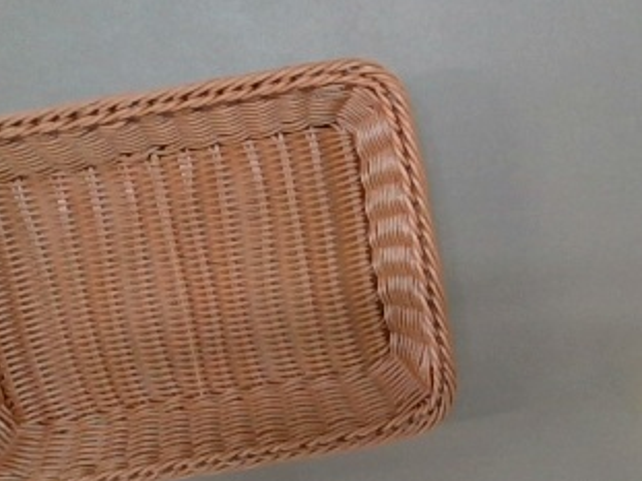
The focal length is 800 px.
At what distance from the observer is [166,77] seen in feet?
1.77

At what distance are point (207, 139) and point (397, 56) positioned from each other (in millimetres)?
139

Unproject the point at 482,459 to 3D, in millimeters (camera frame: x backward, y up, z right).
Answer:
(-581, -161, 119)

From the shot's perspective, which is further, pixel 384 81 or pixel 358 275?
pixel 358 275

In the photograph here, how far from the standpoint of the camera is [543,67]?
0.54 meters

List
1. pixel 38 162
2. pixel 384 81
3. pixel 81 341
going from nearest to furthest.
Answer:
pixel 384 81, pixel 38 162, pixel 81 341

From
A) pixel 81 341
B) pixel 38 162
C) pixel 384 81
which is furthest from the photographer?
pixel 81 341

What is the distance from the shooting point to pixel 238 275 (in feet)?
1.81

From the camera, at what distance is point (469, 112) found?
54.7 cm

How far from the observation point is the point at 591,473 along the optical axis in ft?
1.92

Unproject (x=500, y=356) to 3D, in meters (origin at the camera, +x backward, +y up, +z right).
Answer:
(-0.571, -0.083, 0.130)

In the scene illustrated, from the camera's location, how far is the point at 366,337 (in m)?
0.56

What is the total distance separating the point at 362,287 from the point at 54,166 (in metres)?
0.22

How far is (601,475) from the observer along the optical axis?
0.59m

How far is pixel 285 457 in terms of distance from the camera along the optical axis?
50.9 centimetres

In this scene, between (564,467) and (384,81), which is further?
(564,467)

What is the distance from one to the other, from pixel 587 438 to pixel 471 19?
0.31 m

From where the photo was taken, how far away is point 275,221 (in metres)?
0.55

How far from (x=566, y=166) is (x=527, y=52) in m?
0.08

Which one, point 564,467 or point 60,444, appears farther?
point 564,467

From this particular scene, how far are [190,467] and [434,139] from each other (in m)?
0.27

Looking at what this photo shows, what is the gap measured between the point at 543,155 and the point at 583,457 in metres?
0.23

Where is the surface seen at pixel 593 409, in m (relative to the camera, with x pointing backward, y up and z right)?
(-0.579, -0.125, 0.201)
